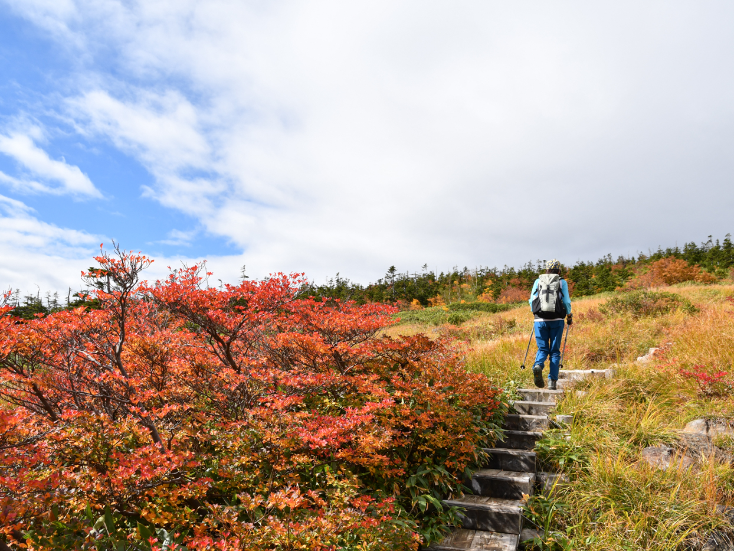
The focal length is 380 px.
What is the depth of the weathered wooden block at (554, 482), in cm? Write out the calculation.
Endpoints: (535, 480), (569, 480)
Real size ≈ 37.1 cm
Size in pixels = 569 - 535 = 34 px
Depth = focal length · real size / size in pixels = 380 · 37.1 / 34 = 414.6 cm
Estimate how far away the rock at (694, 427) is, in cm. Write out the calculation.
Endpoints: (684, 426), (708, 430)
Real size ≈ 29.5 cm
Size in pixels = √((708 - 684)² + (430 - 426)²) = 24 px
Depth = focal length · real size / size in pixels = 380 · 29.5 / 24 = 467.1 cm
